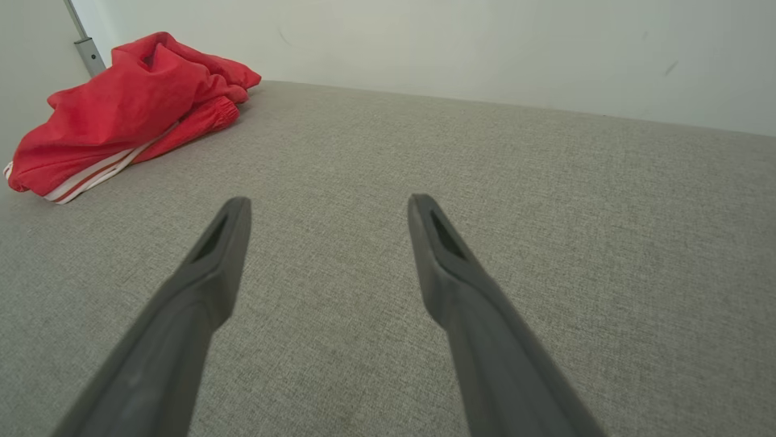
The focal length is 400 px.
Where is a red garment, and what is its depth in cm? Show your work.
Pixel: (162, 99)
Opposite edges: (11, 162), (228, 60)
Size in the image = sqrt((228 - 11)^2 + (162 - 60)^2) = 240 px
Physical size ≈ 22.8 cm
Depth = focal length * physical size / size in the image = 400 * 22.8 / 240 = 38.0 cm
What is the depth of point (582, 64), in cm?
46.5
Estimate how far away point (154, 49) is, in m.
0.396
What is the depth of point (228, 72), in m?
0.455
